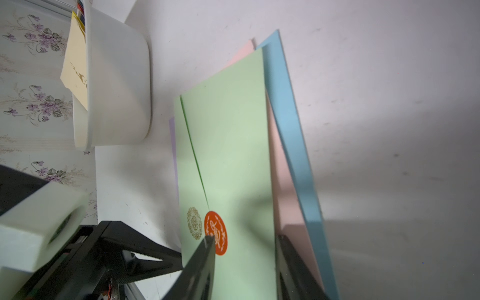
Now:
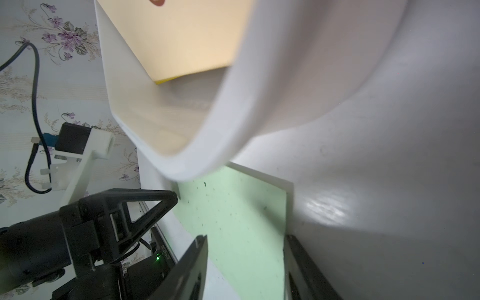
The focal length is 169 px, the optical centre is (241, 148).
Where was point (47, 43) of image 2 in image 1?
[30, 110]
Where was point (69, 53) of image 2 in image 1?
[47, 116]
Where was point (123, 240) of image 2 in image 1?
moved
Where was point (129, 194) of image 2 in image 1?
moved
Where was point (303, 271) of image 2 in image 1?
on the gripper
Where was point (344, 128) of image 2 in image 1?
[151, 141]
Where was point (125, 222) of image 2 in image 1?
moved
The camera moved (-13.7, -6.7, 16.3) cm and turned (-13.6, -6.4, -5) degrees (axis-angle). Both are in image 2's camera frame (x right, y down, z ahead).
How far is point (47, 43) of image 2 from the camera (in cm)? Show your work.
In image 1: (30, 110)
Lens distortion: small, but non-square pixels can throw off triangulation
Depth by eye: about 39.8 cm
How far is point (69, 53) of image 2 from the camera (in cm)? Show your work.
In image 1: (47, 116)
Lens distortion: small, but non-square pixels can throw off triangulation
Depth by eye: about 42.3 cm
